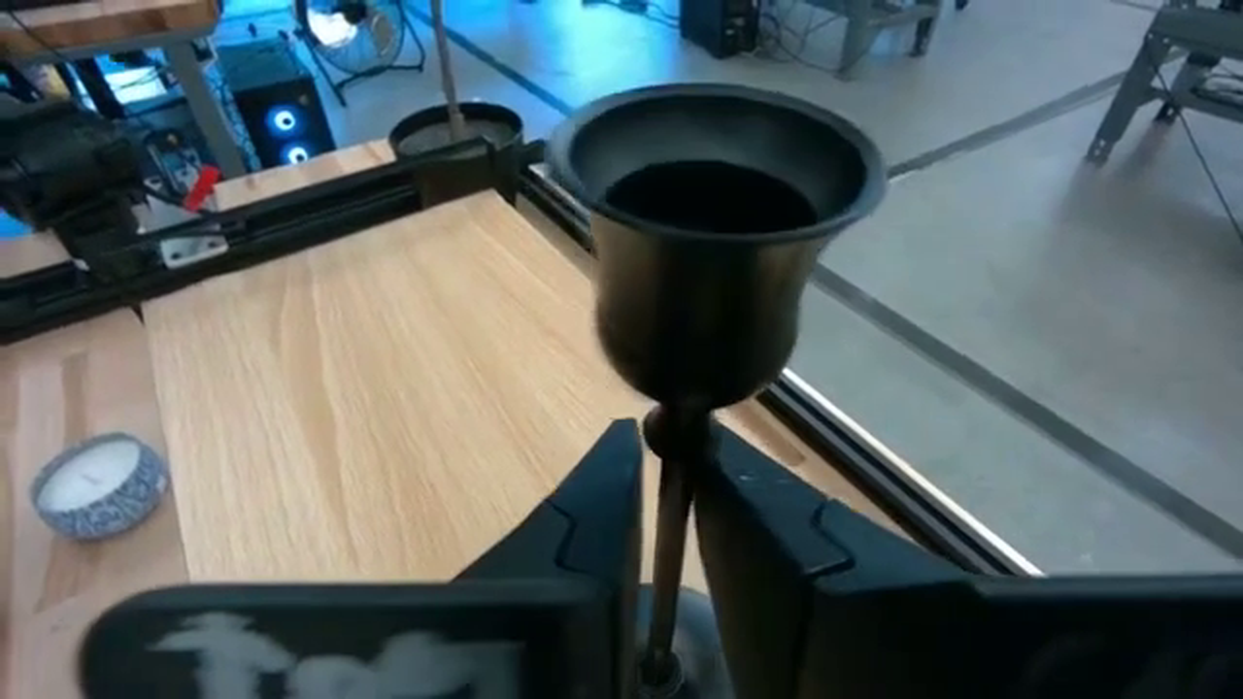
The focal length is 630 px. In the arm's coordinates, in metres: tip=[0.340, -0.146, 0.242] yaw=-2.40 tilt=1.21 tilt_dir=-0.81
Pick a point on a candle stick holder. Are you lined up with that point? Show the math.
Candle stick holder: at (709, 253)
Spot straight below the gripper: (676, 697)
Offset right in the image ≈ 0.003 m
Offset up in the image ≈ -0.013 m, ignoring height (the point only appears above the landing spot because of the viewpoint)
Image right, in the arm's axes = (cos(yaw), sin(yaw)) = (cos(-2.40), sin(-2.40)) = (-0.737, -0.675)
Image up, in the arm's axes = (-sin(yaw), cos(yaw)) = (0.675, -0.737)
Move = offset right × image right + offset up × image up = 0.003 × (-0.737, -0.675) + (-0.013) × (0.675, -0.737) = (-0.011, 0.008) m
New position = tip + move = (0.340, -0.146) + (-0.011, 0.008) = (0.329, -0.138) m
Distance to move = √((-0.011)² + 0.008²) = 0.014 m
Lined up (within 0.02 m)? 0.014 < 0.02, so yes
